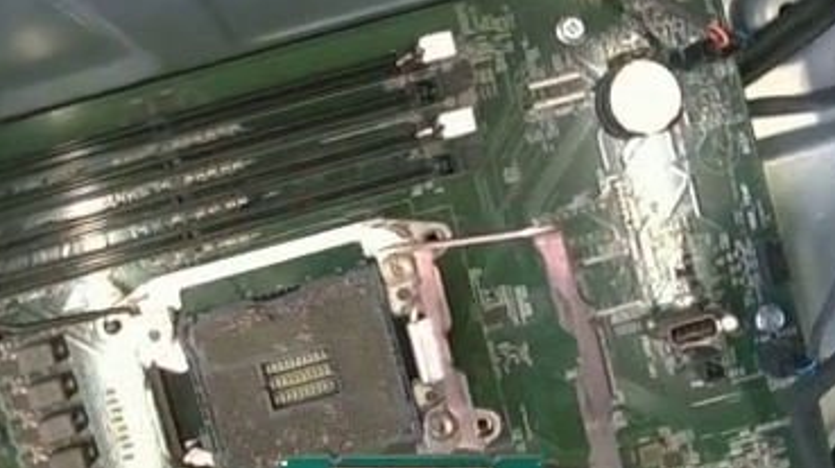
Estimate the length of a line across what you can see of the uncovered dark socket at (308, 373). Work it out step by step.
Real size ≈ 5.8 cm
Edges: (200, 401), (400, 351)
Size in pixels = √((400 - 200)² + (401 - 351)²) = 206 px
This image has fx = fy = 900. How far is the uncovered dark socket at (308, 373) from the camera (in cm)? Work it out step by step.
Depth = focal length · real size / size in pixels = 900 · 5.8 / 206 = 25.3 cm
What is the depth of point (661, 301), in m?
0.259
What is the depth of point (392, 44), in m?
0.252
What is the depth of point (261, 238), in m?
0.254
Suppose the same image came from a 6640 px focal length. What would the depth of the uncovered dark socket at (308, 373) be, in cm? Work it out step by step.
Depth = focal length · real size / size in pixels = 6640 · 5.8 / 206 = 187.0 cm
